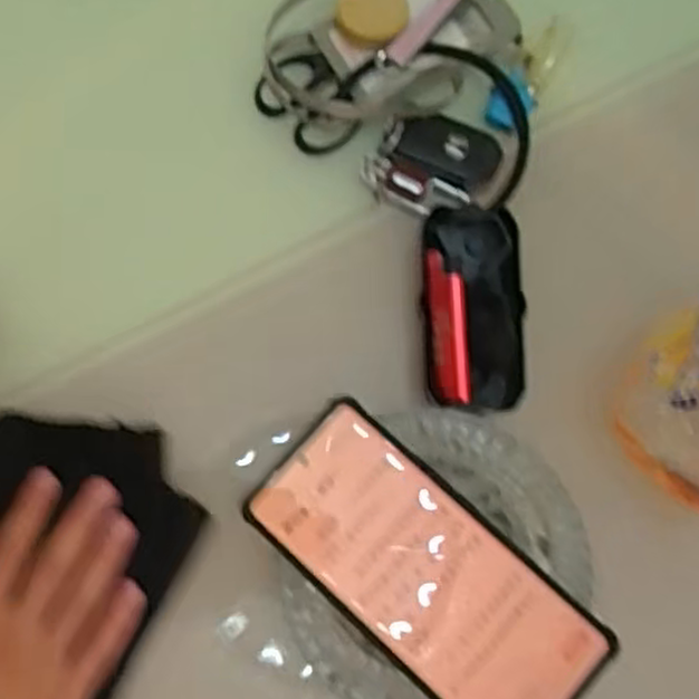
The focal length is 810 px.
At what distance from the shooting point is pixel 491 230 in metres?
0.446

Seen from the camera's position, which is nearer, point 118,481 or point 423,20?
point 118,481

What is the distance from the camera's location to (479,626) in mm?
389

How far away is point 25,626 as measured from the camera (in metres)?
0.378

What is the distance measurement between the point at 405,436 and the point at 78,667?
196 mm

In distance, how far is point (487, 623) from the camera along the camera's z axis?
38.9cm

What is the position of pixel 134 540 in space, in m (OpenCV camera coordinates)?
(-0.111, 0.098, 0.408)

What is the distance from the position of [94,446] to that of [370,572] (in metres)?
0.153

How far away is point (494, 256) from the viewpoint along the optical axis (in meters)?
0.443

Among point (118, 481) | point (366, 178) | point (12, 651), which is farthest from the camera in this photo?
point (366, 178)

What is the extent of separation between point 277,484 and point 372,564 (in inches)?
2.24

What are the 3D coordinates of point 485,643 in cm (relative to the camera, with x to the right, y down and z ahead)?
(5.9, 13.2, 38.7)

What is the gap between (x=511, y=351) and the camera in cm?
43.7

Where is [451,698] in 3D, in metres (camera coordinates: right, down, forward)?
(0.044, 0.156, 0.383)

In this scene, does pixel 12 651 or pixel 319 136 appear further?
pixel 319 136

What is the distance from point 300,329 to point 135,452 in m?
0.115

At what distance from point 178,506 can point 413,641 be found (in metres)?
0.133

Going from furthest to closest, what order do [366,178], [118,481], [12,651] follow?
[366,178], [118,481], [12,651]

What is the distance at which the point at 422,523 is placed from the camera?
1.289 ft

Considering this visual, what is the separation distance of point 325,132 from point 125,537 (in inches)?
9.90

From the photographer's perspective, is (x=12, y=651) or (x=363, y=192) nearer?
(x=12, y=651)

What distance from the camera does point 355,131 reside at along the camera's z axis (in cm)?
46.3

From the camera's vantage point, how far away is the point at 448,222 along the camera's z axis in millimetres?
450
